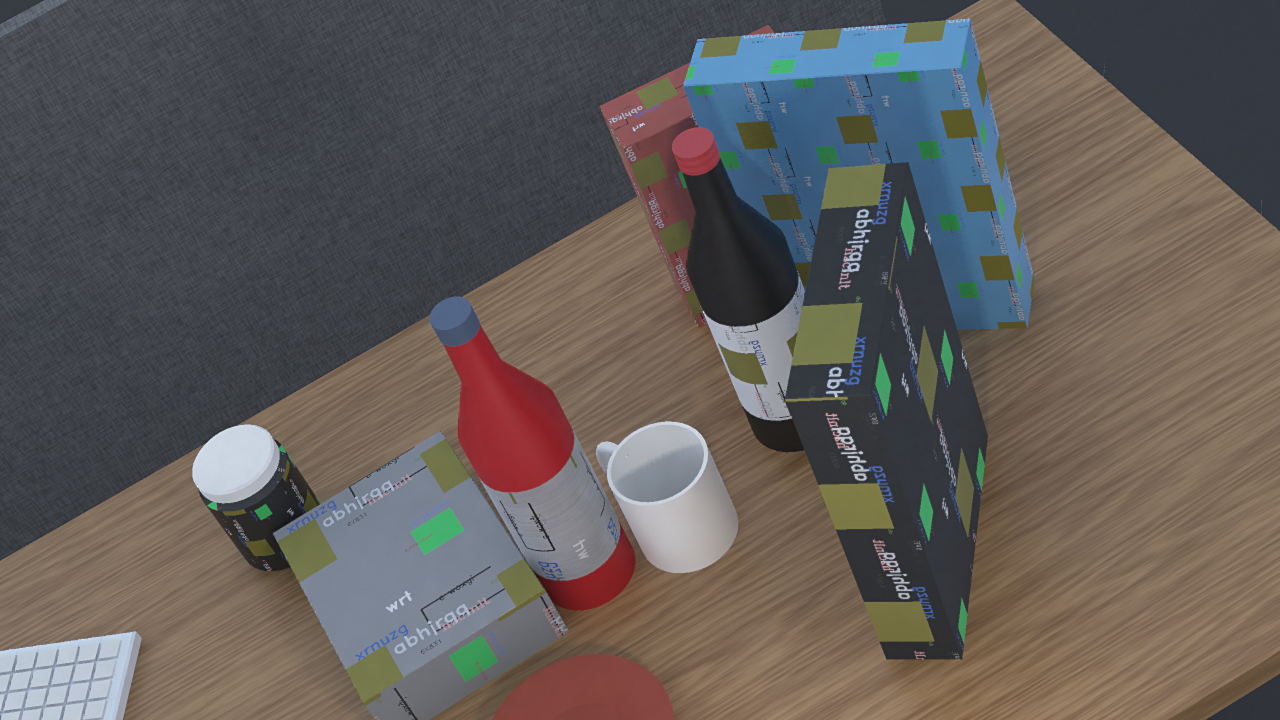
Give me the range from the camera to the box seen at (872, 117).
It's roughly 5 ft from the lens.
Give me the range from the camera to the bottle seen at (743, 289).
It's roughly 5 ft from the lens.
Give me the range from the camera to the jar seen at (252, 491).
It's roughly 6 ft from the lens.
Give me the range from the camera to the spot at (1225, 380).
It's roughly 5 ft from the lens.
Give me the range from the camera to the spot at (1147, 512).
It's roughly 5 ft from the lens.
